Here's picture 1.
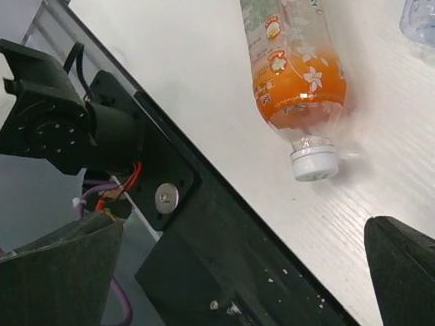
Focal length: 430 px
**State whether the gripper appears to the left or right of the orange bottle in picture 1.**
left

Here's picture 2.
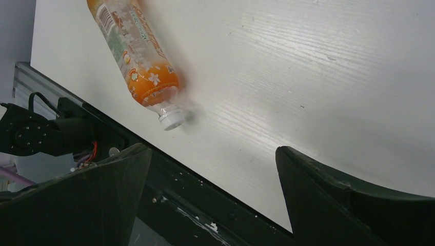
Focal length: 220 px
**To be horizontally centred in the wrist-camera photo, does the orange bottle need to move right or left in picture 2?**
right

